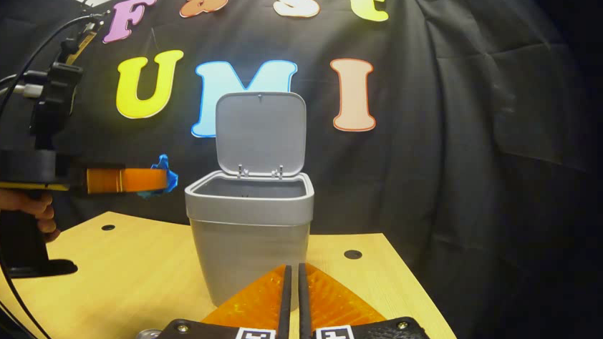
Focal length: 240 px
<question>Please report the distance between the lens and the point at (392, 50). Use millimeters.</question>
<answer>711 mm</answer>
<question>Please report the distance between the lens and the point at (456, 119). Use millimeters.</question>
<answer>685 mm</answer>
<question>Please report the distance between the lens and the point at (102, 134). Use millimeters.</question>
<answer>683 mm</answer>
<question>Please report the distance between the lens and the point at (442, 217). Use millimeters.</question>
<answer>755 mm</answer>
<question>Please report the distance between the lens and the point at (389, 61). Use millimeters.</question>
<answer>719 mm</answer>
